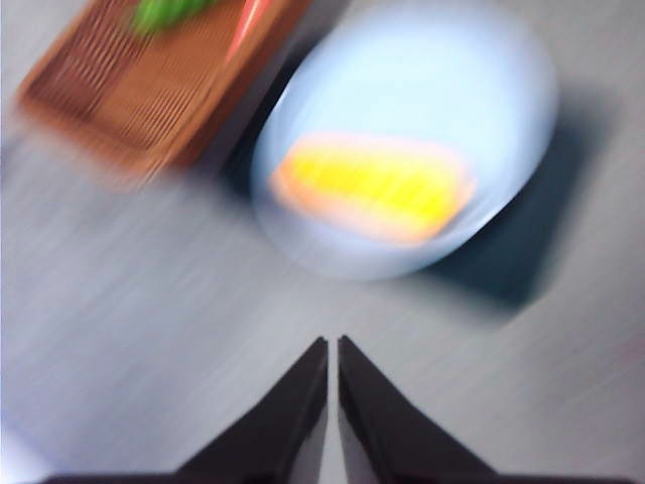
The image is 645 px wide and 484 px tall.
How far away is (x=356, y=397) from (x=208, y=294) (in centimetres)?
29.1

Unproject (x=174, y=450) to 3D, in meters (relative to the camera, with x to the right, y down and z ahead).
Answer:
(-0.108, 0.146, 0.317)

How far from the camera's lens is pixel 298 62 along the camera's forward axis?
42.2 centimetres

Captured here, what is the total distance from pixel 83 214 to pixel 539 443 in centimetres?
40.8

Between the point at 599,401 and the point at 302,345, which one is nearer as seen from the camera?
the point at 599,401

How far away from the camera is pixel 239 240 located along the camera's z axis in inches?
14.59

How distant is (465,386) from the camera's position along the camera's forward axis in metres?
0.29

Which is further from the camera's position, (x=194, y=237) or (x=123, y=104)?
(x=123, y=104)

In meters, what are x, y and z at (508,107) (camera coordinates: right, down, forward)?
(0.129, -0.097, 0.332)

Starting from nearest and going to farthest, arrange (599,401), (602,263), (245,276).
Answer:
(599,401), (602,263), (245,276)

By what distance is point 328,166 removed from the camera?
322mm

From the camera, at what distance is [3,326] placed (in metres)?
0.39

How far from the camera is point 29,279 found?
1.324 feet

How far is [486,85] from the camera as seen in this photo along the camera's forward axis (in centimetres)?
34.8

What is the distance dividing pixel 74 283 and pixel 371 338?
0.856ft

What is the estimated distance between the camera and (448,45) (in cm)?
36.5

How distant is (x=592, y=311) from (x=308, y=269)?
0.19 meters

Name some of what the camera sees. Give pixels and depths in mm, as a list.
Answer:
- corn [373, 187]: 308 mm
- plate [484, 91]: 349 mm
